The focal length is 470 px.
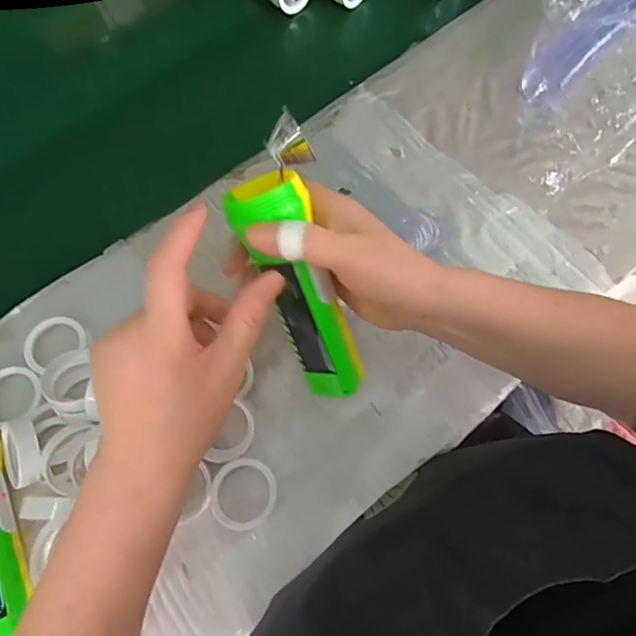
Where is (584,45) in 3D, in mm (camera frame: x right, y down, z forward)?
(254, -260, 440)

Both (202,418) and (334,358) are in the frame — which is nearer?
(202,418)

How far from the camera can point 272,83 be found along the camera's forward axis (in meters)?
0.569

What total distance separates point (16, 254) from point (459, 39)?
555mm

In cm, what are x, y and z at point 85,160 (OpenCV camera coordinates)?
(-28.0, -19.0, 57.0)

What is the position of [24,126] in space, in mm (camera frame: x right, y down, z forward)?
(-332, -218, 537)

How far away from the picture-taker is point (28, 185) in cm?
55.4

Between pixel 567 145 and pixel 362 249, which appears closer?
pixel 362 249

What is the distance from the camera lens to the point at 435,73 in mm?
484

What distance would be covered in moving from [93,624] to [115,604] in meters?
0.012

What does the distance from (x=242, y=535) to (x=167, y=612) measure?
0.073 meters

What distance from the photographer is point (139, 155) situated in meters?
0.586

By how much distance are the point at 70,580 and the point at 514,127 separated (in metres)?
0.510

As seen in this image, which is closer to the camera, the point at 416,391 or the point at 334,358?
the point at 334,358

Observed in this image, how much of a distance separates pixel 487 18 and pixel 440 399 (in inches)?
16.01

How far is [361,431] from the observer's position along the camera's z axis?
0.396m

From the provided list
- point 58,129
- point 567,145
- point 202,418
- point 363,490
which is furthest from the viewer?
point 58,129

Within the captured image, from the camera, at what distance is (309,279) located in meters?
0.295

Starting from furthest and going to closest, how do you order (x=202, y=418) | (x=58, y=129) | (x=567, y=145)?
(x=58, y=129)
(x=567, y=145)
(x=202, y=418)

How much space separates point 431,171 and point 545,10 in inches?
7.55

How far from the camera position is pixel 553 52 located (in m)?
0.444

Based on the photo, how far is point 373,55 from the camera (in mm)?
553

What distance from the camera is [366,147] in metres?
0.477
